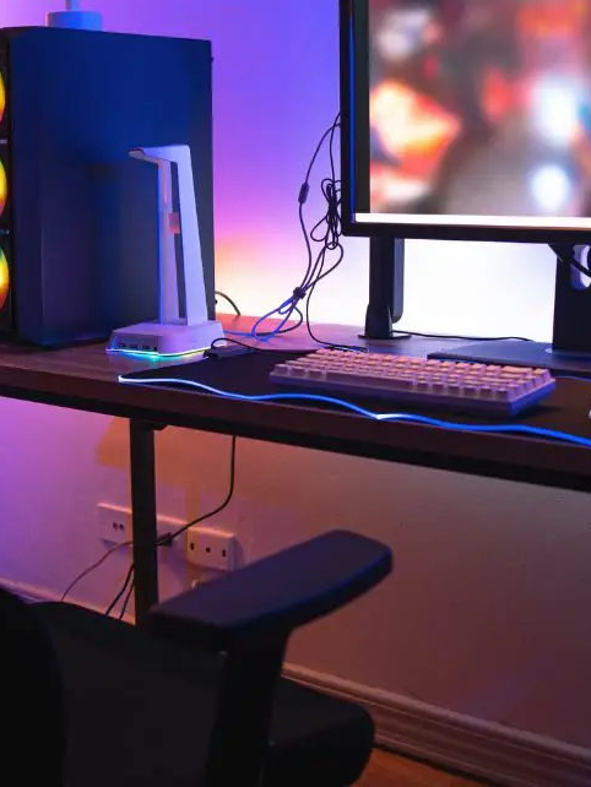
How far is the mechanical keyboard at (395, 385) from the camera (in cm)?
143.8
